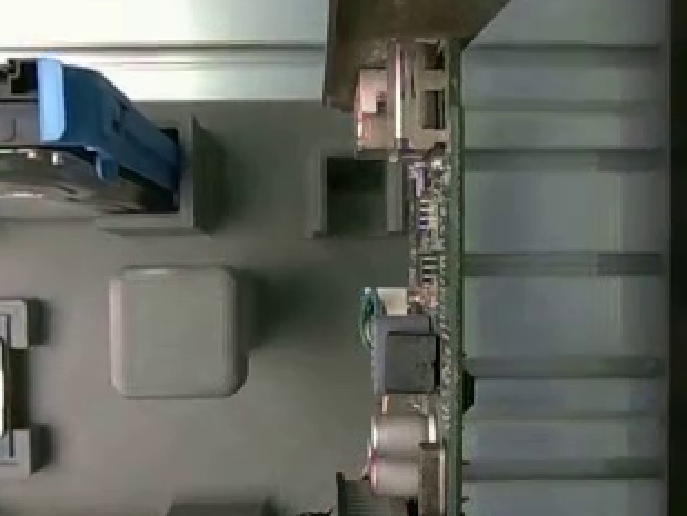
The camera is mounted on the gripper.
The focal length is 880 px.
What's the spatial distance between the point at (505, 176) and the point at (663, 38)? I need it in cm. About 7.9 cm
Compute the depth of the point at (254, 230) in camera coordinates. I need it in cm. About 33.1 cm
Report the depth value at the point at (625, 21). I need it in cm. About 33.6 cm
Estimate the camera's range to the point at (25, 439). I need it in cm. About 31.5 cm
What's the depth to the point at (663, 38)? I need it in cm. About 33.5 cm
